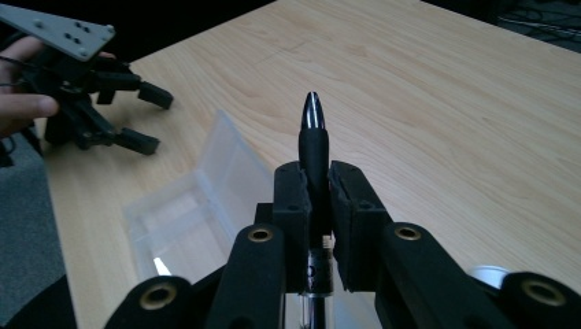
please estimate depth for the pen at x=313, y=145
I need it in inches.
3.8 inches
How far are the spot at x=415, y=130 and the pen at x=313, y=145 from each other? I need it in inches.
10.1 inches
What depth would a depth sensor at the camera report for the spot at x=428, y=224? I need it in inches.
9.8 inches
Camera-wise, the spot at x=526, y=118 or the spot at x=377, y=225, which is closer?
the spot at x=377, y=225
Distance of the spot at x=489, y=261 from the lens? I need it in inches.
8.9 inches
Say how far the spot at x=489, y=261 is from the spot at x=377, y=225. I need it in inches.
8.2 inches
